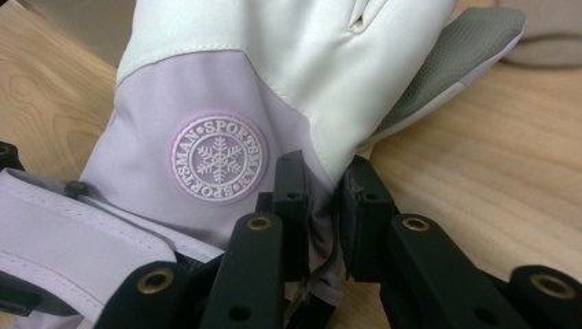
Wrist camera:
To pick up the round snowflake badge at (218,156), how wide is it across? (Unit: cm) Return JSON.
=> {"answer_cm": 2.8}
